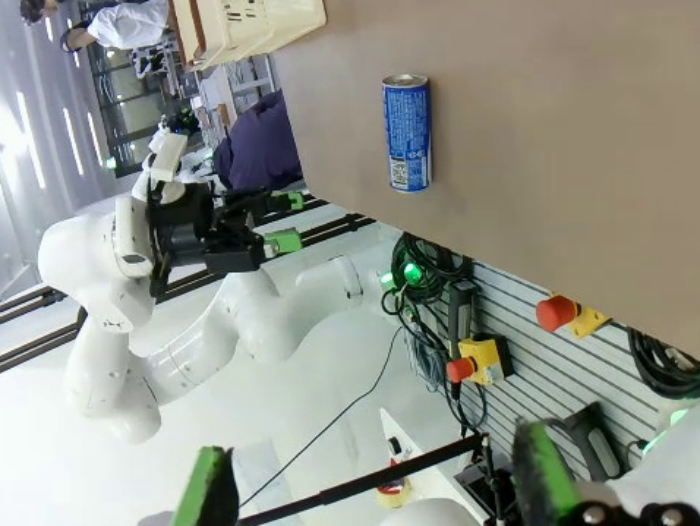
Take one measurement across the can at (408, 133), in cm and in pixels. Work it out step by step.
Real size ≈ 4.9 cm
Endpoints: (387, 135), (429, 132)
Size in pixels = √((429 - 387)² + (135 - 132)²) = 42 px
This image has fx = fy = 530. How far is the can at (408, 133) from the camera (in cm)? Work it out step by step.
Depth = focal length · real size / size in pixels = 530 · 4.9 / 42 = 61.8 cm
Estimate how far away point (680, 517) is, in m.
0.09
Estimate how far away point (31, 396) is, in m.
1.53
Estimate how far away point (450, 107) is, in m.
0.55
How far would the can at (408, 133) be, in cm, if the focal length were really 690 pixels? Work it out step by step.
Depth = focal length · real size / size in pixels = 690 · 4.9 / 42 = 80.5 cm
